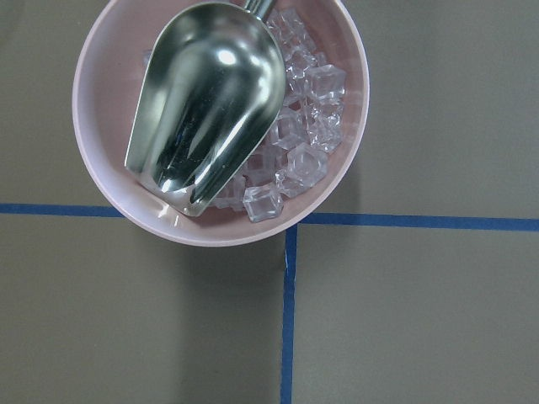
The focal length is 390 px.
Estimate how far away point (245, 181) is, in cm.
30.3
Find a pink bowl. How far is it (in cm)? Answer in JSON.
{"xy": [108, 164], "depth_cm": 28.2}
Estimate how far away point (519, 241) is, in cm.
31.9
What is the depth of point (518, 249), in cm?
31.8
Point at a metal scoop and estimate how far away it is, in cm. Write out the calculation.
Position in the image: (211, 93)
Edges: (141, 86), (275, 118)
Span in pixels = √((275 − 141)² + (118 − 86)²) = 138 px
Physical span ≈ 9.9 cm
Depth = focal length × physical span / span in pixels = 390 × 9.9 / 138 = 28.0 cm
